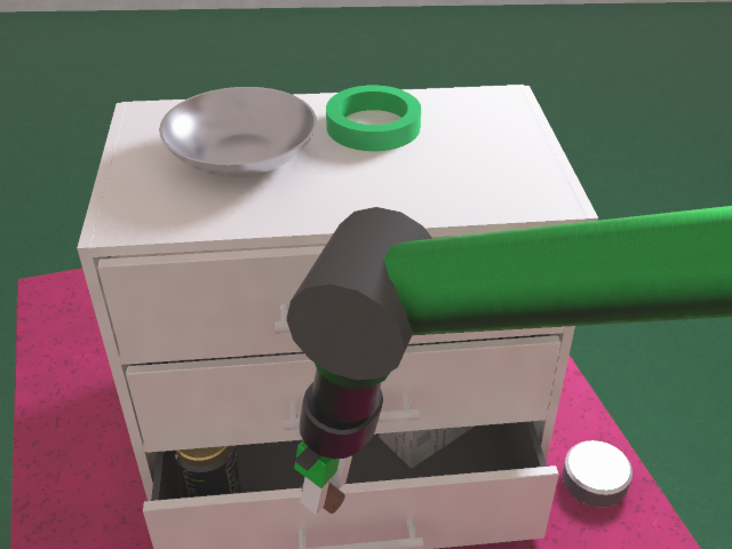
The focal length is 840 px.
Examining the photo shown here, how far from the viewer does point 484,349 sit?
35.19 inches

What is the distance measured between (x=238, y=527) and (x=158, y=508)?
0.09 meters

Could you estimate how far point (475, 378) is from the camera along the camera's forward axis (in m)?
0.92

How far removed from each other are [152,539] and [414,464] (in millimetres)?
341

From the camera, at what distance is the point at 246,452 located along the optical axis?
3.675 feet

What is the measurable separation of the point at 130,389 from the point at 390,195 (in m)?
0.34

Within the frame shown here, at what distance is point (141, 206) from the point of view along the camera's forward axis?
82.7cm

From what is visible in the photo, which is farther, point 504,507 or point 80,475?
point 80,475

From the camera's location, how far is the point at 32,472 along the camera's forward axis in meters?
1.11

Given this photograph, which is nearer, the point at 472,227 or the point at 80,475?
the point at 472,227

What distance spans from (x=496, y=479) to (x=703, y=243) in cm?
53.3

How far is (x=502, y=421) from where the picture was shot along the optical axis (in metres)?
0.97

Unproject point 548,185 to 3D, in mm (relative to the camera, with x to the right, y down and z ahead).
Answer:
(185, -90, 854)

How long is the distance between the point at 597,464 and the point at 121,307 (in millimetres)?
629

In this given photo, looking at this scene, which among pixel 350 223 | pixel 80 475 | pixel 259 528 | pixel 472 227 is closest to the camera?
pixel 350 223

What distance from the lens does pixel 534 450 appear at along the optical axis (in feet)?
3.27

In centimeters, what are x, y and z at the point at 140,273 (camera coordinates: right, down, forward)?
(-20.9, -0.1, 78.6)

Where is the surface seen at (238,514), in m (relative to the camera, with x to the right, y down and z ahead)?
(-0.139, 0.262, 0.926)

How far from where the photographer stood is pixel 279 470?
109.7cm

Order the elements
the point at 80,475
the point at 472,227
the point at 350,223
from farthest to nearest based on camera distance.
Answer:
the point at 80,475
the point at 472,227
the point at 350,223

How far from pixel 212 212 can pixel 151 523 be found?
356 mm

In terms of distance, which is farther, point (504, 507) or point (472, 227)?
point (504, 507)

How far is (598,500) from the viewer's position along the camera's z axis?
1.05m
